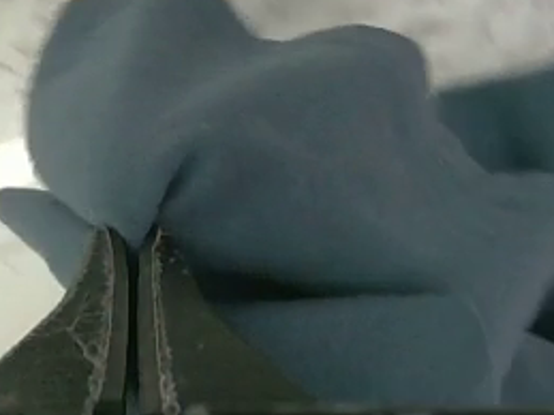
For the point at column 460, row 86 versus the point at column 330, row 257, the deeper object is the point at column 460, row 86.
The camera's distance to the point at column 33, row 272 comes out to 413 mm.
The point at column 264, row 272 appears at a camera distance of 164 mm.
